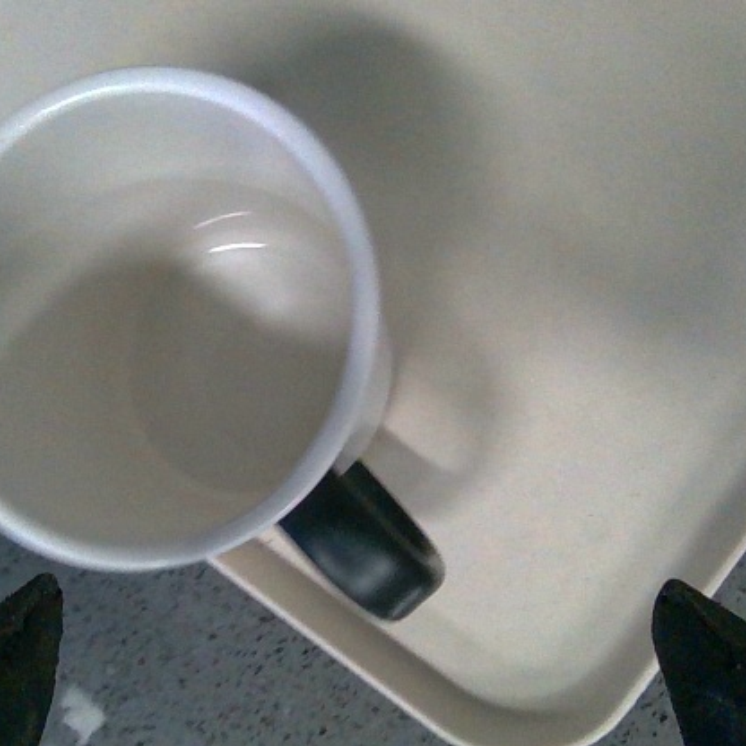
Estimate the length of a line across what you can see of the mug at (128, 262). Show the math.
Real size ≈ 9.1 cm
Edges: (89, 80), (193, 560)
Apparent size = √((193 - 89)² + (560 - 80)²) = 491 px
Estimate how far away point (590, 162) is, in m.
0.198
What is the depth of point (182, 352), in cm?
21.7
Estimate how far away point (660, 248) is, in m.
0.193
